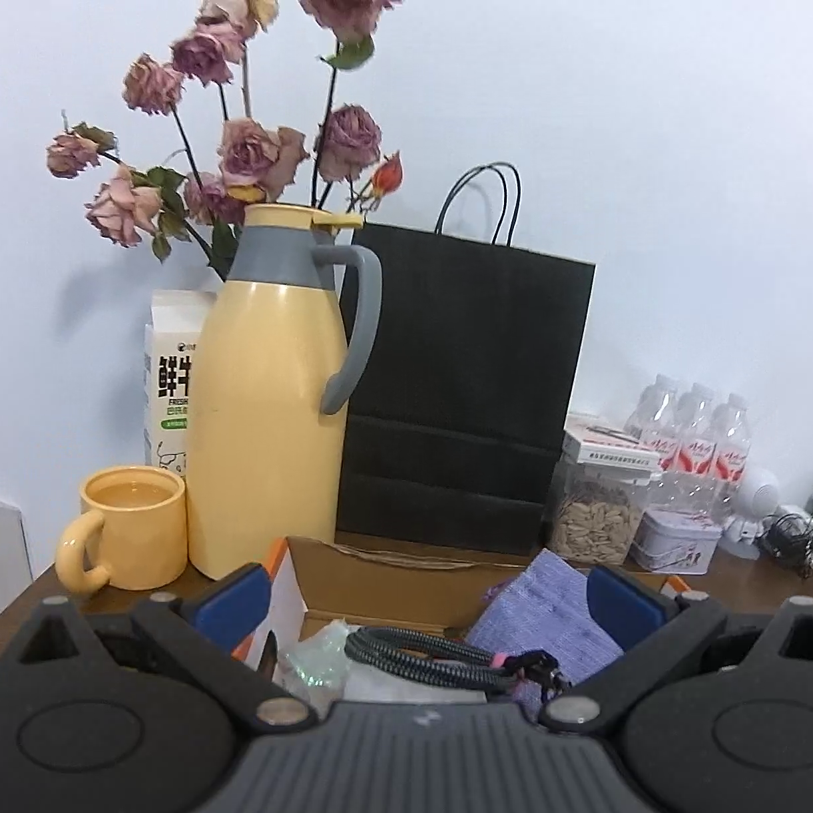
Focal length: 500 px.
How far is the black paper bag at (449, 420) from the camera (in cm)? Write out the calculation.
Physical span ≈ 33.0 cm
Edge pixels: (431, 546), (476, 241)
Apparent span = √((476 − 431)² + (546 − 241)²) = 308 px
Depth = focal length × physical span ÷ apparent span = 500 × 33.0 ÷ 308 = 53.6 cm
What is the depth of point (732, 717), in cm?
4.9
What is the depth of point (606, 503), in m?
0.528
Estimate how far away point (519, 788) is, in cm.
4.4
